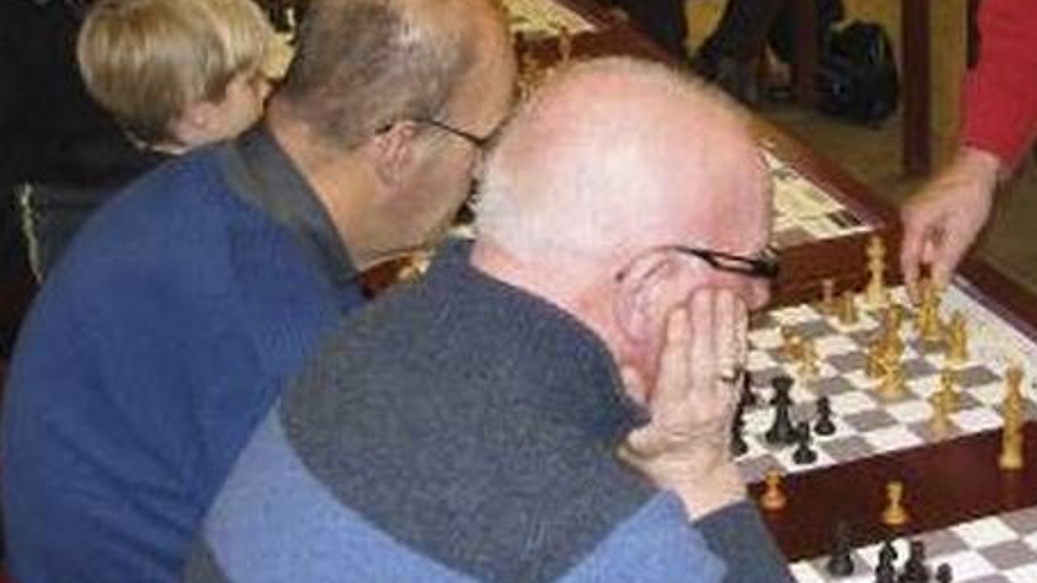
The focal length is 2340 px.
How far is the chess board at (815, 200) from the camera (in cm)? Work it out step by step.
Endpoints: (772, 226), (873, 226)
Actual size ~ 14.8 cm
Size in pixels = 873 - 772 = 101 px
Distance = focal length * actual size / size in pixels = 2340 * 14.8 / 101 = 342.9 cm
